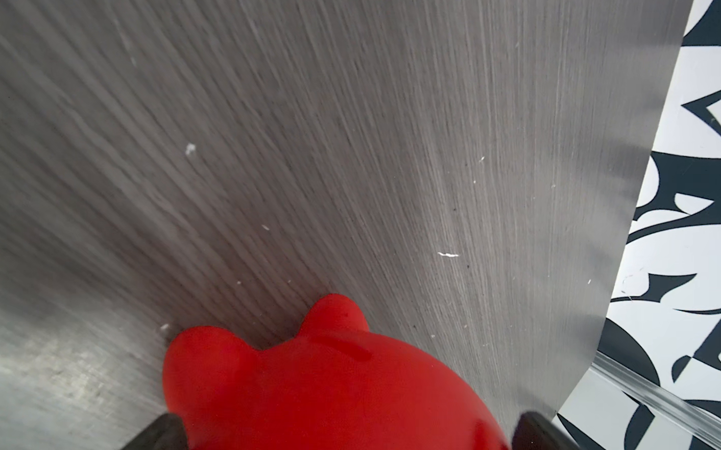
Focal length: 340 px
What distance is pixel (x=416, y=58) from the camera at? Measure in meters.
0.145

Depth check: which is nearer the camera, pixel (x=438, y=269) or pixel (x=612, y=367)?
pixel (x=438, y=269)

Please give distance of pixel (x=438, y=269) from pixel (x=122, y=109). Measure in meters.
0.175

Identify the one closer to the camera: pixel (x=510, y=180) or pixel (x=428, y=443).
pixel (x=428, y=443)

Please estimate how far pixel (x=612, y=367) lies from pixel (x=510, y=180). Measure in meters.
0.770

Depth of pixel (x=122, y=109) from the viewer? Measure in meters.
0.085

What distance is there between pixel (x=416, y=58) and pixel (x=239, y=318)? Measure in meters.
0.121

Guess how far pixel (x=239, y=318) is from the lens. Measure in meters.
0.129

